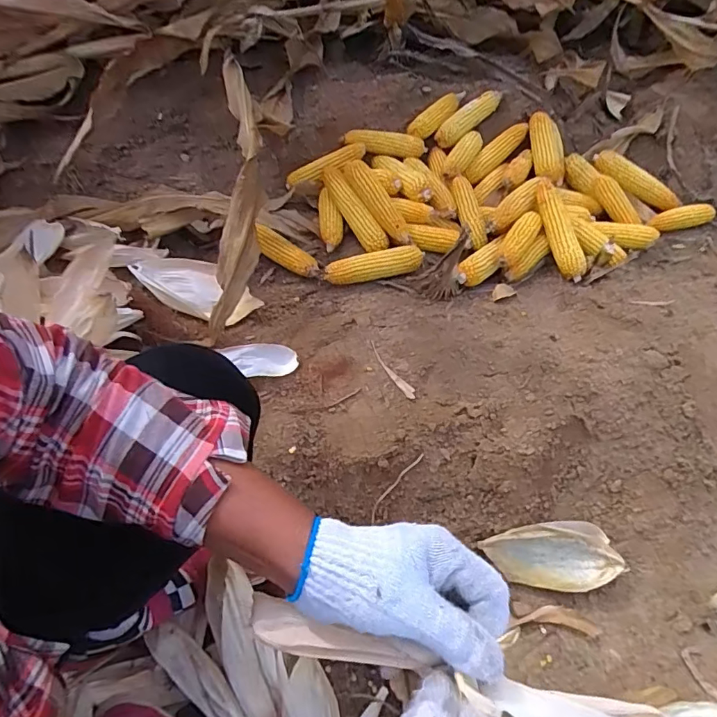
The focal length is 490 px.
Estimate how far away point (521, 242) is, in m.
0.955
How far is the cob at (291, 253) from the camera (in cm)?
100.1
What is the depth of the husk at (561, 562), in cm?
76.3
